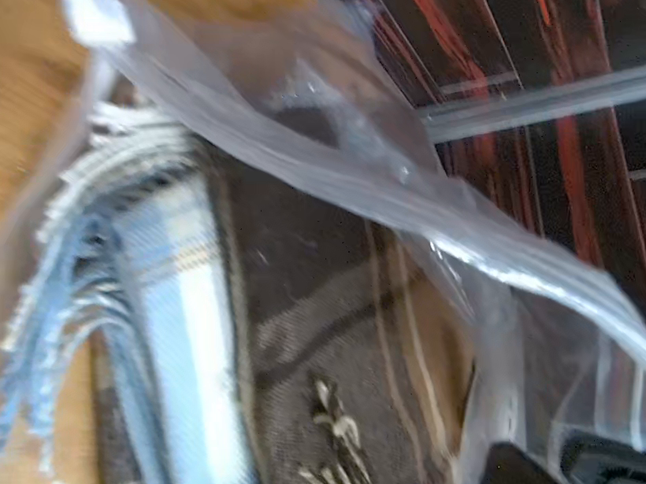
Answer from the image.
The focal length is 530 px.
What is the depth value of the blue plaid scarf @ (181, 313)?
244 mm

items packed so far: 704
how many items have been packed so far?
704 items

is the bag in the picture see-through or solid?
it's a see-through plastic bag.

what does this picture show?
a clear plastic bag holding folded fabric, including a light blue and white plaid piece with fringe and a dark brown piece, on a wooden surface next to a dark, red-streaked one.

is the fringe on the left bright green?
no, it's blue and white

